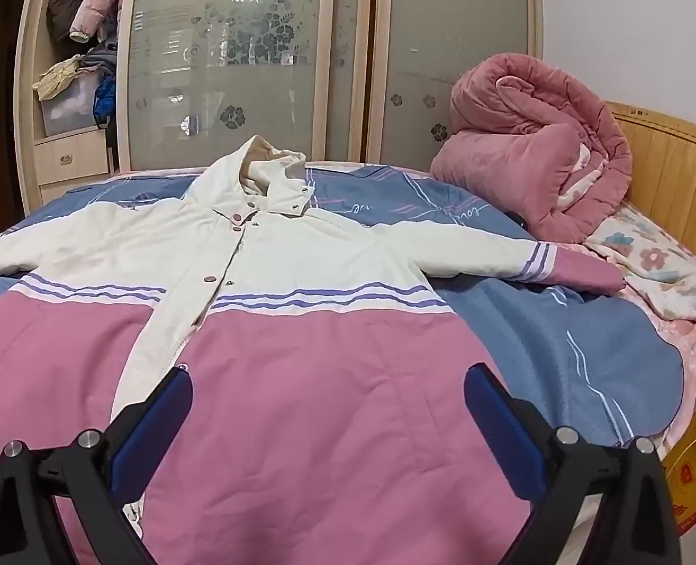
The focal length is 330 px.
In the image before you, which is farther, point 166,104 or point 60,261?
point 166,104

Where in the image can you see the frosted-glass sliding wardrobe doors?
[228,47]

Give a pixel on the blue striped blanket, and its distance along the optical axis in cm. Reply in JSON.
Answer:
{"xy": [562, 332], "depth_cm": 30.1}

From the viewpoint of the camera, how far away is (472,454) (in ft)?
0.630

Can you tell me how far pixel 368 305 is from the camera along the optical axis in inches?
12.63

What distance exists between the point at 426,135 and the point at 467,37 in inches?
20.31

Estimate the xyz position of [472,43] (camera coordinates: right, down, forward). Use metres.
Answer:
(0.562, -1.036, 1.064)

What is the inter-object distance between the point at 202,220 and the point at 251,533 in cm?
49.1

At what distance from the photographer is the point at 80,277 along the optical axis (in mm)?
314

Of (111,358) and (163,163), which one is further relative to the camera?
(163,163)

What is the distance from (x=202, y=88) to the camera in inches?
37.86

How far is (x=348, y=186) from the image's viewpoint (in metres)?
0.855

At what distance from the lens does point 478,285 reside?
39.9 cm

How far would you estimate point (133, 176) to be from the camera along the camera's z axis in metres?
0.894

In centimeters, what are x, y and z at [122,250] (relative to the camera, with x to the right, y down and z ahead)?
(-33.2, -4.6, 39.6)

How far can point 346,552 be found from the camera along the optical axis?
139 mm

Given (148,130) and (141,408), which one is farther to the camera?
(148,130)

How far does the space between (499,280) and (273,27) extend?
116.3cm

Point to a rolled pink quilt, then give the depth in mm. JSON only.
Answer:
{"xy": [530, 154], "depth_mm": 695}

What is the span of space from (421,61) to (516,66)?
1.698 feet

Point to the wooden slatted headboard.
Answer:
(684, 185)
